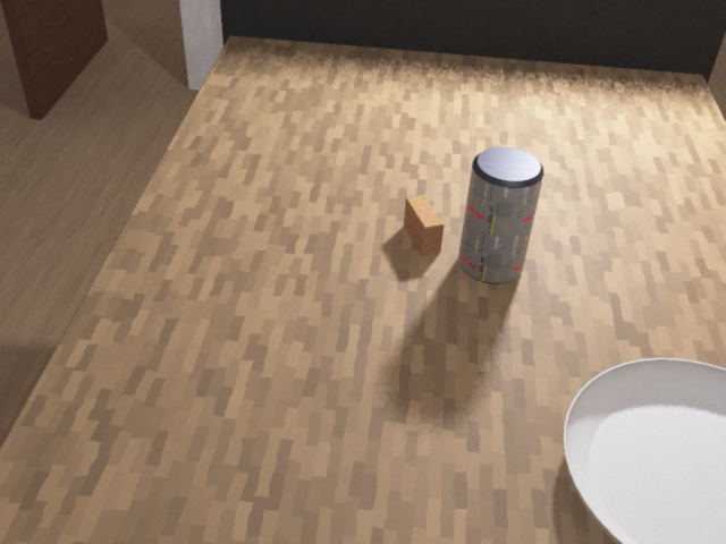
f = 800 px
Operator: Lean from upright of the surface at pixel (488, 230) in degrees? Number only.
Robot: 0
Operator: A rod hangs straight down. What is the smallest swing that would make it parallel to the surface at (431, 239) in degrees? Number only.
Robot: 0
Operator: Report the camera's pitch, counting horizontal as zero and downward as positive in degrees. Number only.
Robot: 40
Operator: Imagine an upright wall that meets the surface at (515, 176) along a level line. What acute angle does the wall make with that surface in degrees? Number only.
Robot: 88
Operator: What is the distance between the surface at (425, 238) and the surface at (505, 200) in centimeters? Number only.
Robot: 11
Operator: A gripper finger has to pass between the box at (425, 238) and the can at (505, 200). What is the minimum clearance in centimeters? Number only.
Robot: 2
